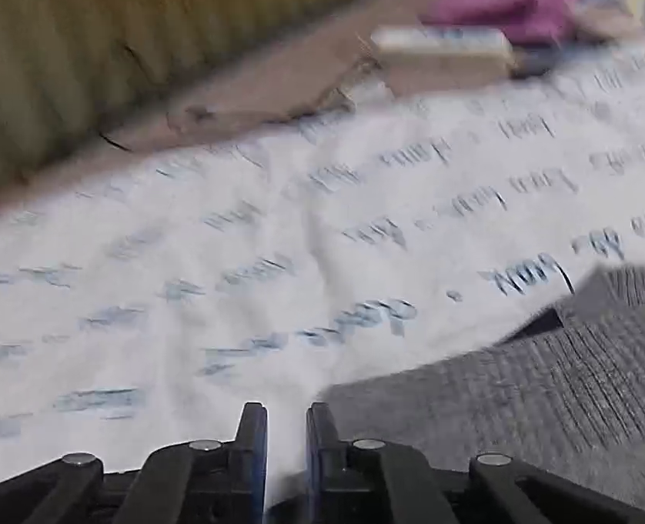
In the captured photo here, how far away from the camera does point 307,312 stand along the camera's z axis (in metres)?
0.252

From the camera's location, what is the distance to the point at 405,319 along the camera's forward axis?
0.770ft

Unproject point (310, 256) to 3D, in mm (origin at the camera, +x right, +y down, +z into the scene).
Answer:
(-6, -3, 287)

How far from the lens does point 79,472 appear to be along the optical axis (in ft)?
0.282

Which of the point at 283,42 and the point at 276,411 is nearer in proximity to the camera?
the point at 276,411

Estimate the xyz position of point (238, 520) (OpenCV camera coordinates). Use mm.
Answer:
(-15, 47, 96)

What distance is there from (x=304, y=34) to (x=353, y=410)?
0.966 m

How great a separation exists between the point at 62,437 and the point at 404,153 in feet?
0.841

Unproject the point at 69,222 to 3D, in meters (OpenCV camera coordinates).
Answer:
(-0.169, -0.028, 0.364)

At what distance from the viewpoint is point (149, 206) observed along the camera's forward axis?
364 millimetres

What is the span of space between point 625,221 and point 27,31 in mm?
703

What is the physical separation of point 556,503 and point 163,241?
0.947 ft

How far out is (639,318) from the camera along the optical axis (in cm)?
19.9

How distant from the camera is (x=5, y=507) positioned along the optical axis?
0.074 meters

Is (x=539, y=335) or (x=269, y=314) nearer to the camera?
(x=539, y=335)

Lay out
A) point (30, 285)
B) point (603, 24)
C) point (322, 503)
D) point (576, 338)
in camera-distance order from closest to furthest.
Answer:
point (322, 503)
point (576, 338)
point (30, 285)
point (603, 24)

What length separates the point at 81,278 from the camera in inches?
12.63

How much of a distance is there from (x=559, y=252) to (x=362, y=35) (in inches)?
29.39

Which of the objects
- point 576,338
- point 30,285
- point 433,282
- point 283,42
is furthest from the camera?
point 283,42

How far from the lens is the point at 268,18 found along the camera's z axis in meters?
1.031

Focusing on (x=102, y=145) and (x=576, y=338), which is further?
(x=102, y=145)

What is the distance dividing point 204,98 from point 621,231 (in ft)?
2.247

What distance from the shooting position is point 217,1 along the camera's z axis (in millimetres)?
916
